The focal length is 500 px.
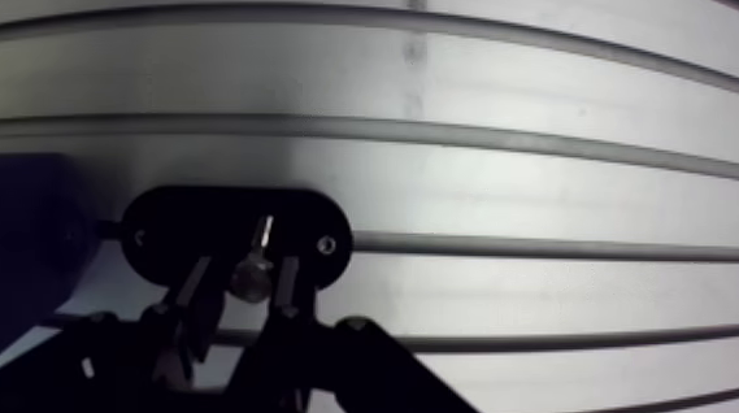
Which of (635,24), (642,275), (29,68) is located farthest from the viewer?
(642,275)

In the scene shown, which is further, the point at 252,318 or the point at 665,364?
the point at 665,364

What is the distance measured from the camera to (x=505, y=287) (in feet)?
0.763

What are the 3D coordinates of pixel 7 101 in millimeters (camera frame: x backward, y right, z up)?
(-196, -179, 55)

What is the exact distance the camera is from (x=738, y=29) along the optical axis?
0.220 m

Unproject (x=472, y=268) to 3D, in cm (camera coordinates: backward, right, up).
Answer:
(-22.9, 4.8, -2.9)

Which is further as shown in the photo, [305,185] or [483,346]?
[483,346]

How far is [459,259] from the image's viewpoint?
0.228 m

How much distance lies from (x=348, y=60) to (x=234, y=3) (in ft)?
0.188

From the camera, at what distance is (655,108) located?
0.223m

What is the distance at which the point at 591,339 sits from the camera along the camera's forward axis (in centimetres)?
24.8

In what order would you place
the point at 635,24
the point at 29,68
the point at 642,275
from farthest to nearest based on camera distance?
the point at 642,275
the point at 635,24
the point at 29,68

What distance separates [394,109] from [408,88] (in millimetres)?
11

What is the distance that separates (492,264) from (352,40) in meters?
0.120

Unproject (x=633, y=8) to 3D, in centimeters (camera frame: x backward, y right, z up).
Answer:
(-21.4, 13.5, 10.2)

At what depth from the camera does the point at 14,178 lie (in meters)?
0.166

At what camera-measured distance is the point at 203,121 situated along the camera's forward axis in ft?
0.696

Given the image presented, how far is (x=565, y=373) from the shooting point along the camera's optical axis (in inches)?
9.63

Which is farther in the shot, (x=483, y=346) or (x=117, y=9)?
(x=483, y=346)

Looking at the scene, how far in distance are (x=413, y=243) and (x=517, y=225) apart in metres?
0.050

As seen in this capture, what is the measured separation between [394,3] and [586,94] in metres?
0.100

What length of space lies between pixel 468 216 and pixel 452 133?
3.8 cm

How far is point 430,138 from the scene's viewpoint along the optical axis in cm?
22.3
